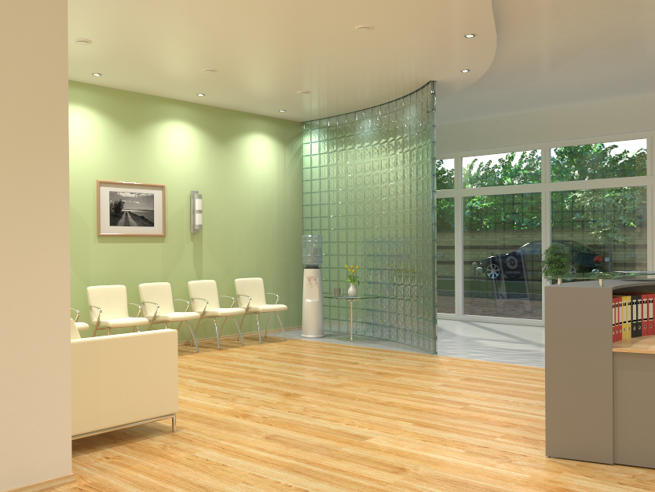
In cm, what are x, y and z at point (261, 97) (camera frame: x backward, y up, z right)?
(-937, 200, -88)

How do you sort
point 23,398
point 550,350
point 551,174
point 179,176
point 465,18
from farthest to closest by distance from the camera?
point 551,174, point 179,176, point 465,18, point 550,350, point 23,398

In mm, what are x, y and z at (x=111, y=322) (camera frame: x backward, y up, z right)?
(-7912, -870, -2449)

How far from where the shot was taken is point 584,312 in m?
4.27

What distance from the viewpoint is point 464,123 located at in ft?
40.0

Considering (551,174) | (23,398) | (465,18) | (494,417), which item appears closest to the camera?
(23,398)

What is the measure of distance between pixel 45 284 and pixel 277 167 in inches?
284

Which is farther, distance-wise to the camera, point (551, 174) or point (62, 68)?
point (551, 174)

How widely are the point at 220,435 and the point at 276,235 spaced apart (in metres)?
6.12

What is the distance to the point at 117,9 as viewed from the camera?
5880mm

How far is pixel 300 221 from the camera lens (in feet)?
37.0

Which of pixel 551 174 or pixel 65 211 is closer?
pixel 65 211

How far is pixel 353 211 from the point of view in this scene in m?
10.5

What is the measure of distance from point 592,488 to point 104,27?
545cm

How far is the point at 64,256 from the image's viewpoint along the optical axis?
397 cm

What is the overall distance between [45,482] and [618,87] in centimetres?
876

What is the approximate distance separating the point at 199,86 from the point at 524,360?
5.14m

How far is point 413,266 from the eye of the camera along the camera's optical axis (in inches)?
362

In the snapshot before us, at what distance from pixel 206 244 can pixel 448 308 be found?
4.89 metres

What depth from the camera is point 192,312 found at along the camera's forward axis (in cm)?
890

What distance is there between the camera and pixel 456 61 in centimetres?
764

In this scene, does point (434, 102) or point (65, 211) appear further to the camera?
point (434, 102)

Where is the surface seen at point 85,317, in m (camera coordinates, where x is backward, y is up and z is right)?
(-8.48, -0.87, -2.95)
